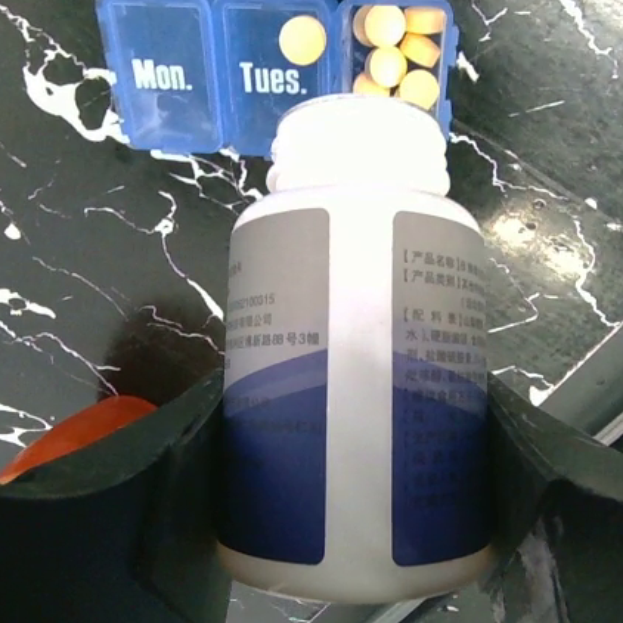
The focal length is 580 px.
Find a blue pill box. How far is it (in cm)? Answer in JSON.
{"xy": [207, 83], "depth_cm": 14.2}
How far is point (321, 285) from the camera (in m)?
0.091
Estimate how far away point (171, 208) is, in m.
0.188
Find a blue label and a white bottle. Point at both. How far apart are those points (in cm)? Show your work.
Blue label: at (276, 408), depth ≈ 9.1 cm
White bottle: at (355, 501), depth ≈ 8.6 cm
Difference across the image ≈ 1.8 cm
Depth difference = 9.1 - 8.6 = 0.5 cm
Distance = √(difference across the image² + depth difference²) = √(1.8² + 0.5²) = 1.9 cm
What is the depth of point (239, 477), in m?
0.070
